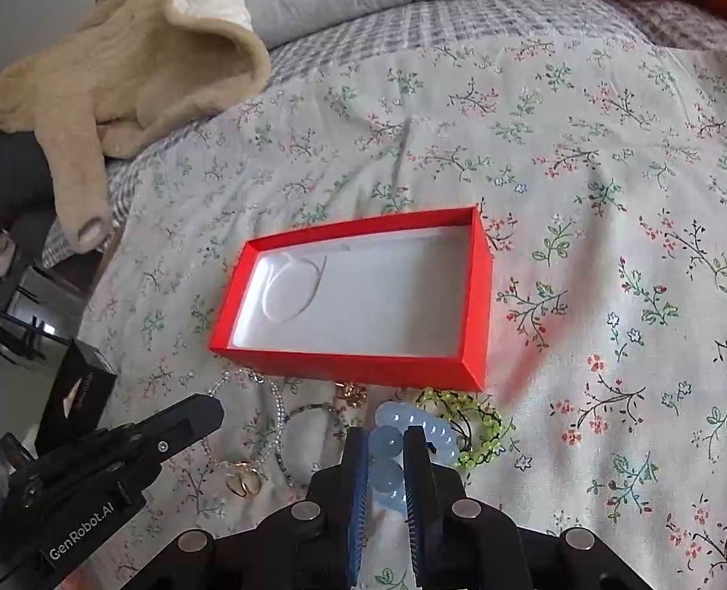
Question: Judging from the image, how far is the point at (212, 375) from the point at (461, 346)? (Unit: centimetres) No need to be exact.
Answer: 23 centimetres

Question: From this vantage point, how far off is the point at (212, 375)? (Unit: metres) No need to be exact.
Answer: 0.30 metres

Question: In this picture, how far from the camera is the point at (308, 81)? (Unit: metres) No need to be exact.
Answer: 0.45 metres

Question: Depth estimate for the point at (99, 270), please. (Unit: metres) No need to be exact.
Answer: 0.65 metres

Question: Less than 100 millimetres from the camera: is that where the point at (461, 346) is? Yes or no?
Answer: no

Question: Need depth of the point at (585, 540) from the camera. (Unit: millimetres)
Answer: 52 millimetres

